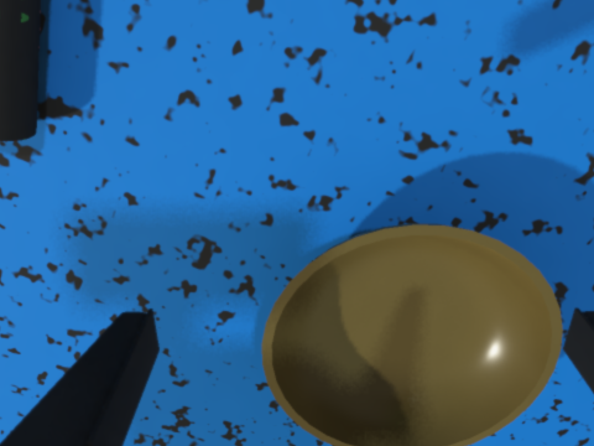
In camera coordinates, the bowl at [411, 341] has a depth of 16.9 centimeters.
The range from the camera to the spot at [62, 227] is 15.8 centimeters.
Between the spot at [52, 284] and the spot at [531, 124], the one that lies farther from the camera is the spot at [52, 284].
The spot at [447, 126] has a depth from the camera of 14.0 centimeters.
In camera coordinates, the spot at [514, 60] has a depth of 13.2 centimeters.
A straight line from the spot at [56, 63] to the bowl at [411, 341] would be 13.6 centimeters long.
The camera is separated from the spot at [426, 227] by 13.0 centimeters.
